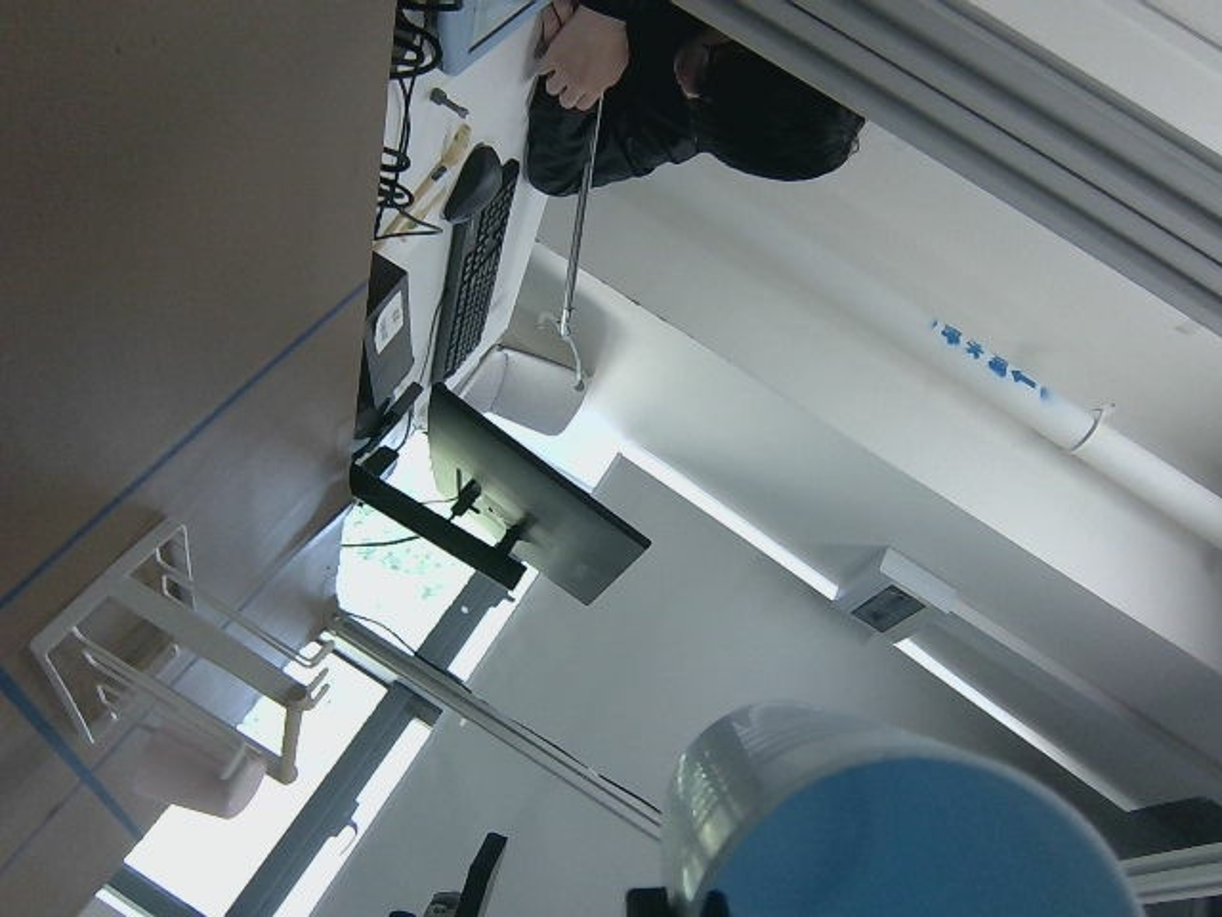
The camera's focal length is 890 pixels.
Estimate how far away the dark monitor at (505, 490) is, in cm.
117.2
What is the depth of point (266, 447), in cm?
78.4
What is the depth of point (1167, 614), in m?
2.369
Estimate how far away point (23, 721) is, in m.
0.667
